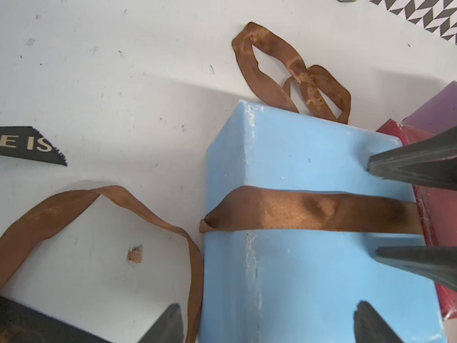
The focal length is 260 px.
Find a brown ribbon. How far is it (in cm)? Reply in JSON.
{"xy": [315, 78], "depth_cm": 31.1}
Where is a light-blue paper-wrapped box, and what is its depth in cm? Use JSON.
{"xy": [288, 282], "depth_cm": 12.8}
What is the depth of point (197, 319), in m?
0.167
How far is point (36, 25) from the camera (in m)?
0.207
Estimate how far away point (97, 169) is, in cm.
18.5
